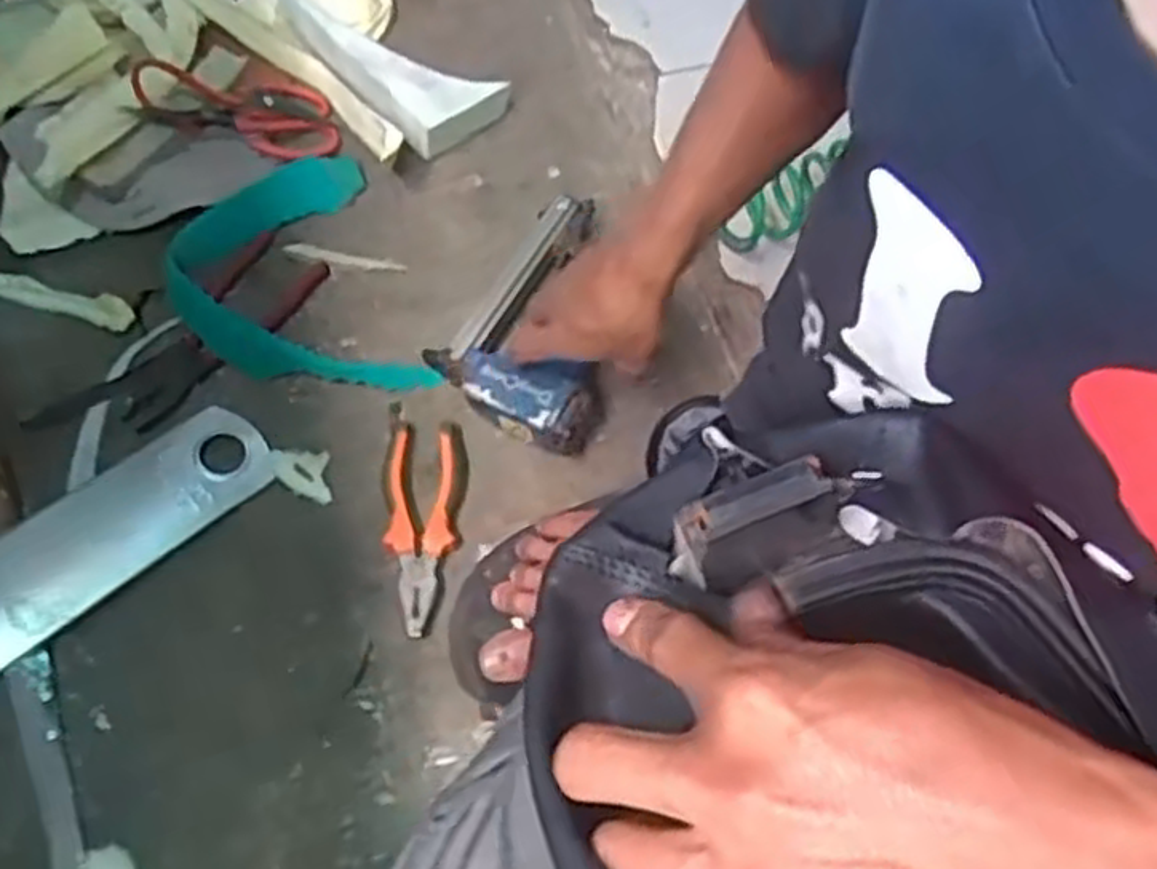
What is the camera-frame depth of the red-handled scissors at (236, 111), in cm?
87.7
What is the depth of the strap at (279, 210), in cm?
81.6
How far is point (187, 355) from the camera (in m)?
0.784
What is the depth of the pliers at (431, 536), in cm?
72.9
